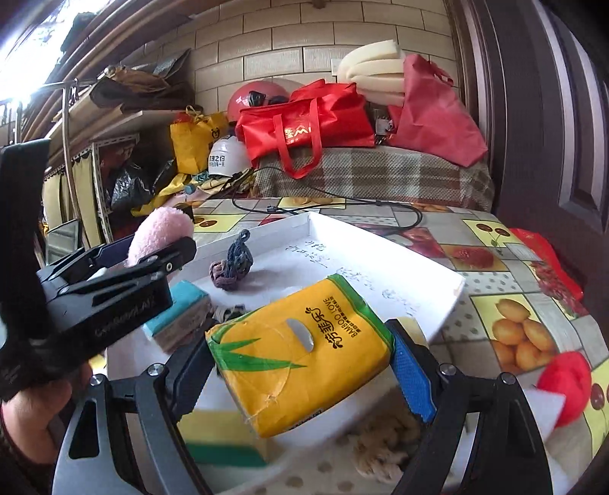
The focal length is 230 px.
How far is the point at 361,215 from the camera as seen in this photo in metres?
0.461

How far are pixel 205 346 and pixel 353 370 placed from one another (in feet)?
0.200

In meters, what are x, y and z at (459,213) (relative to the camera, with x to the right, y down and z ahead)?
(0.367, -0.103, 0.449)

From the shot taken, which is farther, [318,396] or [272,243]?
[272,243]

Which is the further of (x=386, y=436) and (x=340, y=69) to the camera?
(x=340, y=69)

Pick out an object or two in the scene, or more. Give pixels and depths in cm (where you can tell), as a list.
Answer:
- yellow tissue pack (301, 354): 8.5 cm
- white tray (449, 295)
- red ball (563, 385)
- fruit-print tablecloth (506, 289)

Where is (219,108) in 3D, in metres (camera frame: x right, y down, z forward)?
(-0.379, -0.688, 0.876)

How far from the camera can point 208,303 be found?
209 millimetres

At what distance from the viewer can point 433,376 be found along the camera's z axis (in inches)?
2.58

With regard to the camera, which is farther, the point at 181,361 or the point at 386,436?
the point at 386,436

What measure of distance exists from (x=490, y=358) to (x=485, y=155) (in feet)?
1.836

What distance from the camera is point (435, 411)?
5.3cm

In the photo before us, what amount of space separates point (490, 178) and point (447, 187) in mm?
159

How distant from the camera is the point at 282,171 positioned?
654mm

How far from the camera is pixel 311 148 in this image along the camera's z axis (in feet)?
1.935

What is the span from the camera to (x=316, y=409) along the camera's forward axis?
2.87 inches

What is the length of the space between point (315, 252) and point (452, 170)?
0.482 m

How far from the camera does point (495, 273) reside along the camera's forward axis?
0.248m
